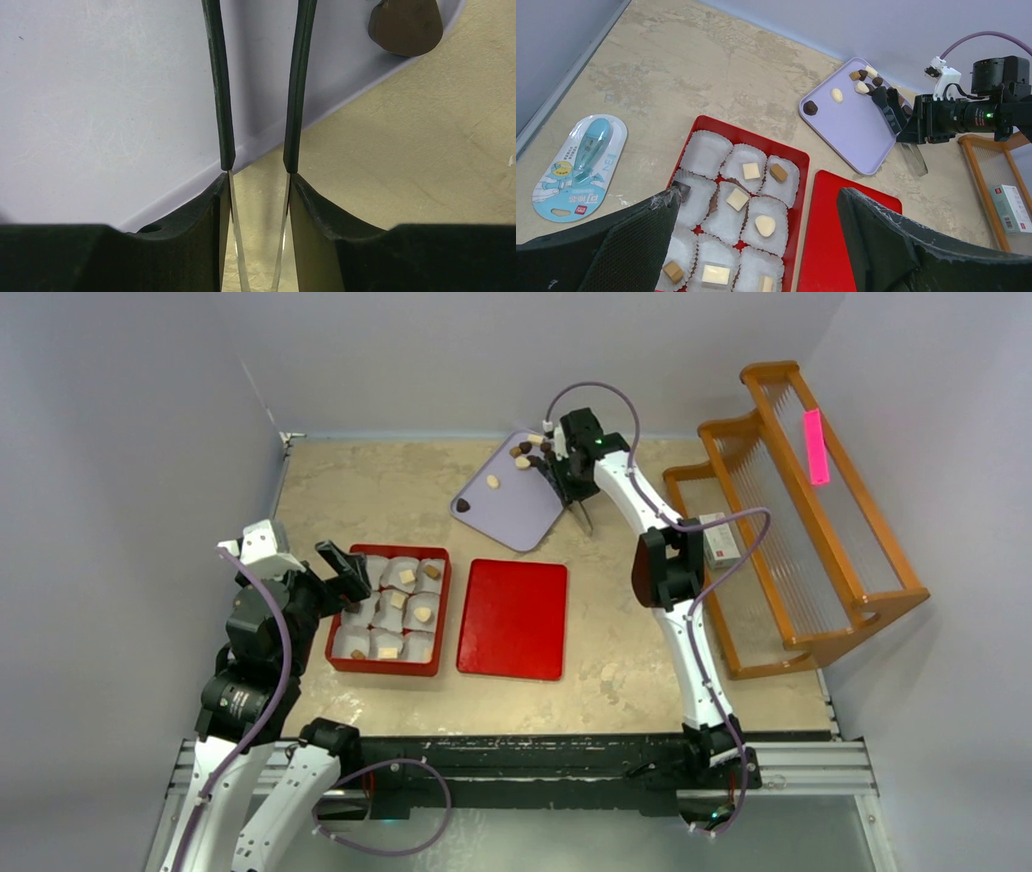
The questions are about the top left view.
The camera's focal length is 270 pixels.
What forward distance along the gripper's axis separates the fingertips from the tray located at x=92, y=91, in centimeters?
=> 3.4 cm
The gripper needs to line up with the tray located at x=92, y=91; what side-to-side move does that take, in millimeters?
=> left: 93 mm
